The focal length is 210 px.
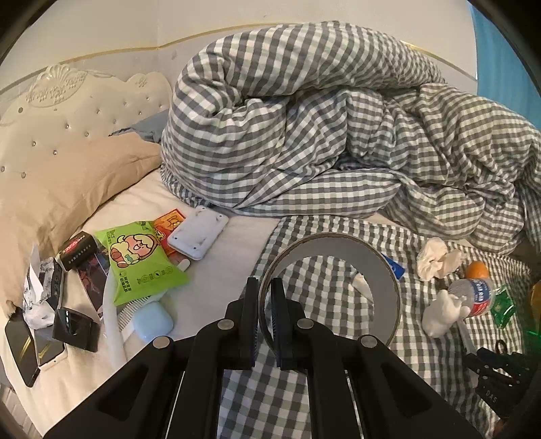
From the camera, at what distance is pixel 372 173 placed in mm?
322

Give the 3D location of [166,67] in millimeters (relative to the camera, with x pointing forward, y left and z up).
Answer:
(970, 653, 1115)

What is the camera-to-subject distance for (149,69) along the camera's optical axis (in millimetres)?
907

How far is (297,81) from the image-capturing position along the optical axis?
21.6cm

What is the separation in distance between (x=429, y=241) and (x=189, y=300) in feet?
1.191

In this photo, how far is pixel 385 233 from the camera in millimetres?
319

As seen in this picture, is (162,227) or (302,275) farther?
(162,227)

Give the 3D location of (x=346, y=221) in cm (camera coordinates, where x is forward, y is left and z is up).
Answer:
(34.2, -14.6, 1.8)

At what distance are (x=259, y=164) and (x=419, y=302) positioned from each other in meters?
0.312

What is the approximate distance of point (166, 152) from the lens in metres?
0.310

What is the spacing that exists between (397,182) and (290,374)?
34.3 cm

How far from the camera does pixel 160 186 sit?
47.7 cm

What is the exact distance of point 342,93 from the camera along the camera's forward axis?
253 mm

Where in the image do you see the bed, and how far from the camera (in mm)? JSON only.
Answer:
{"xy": [216, 297], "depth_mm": 252}

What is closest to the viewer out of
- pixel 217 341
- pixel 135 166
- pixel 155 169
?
pixel 217 341

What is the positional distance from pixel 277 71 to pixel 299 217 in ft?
0.769

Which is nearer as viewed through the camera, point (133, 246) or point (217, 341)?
point (217, 341)

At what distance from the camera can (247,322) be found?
0.264 ft
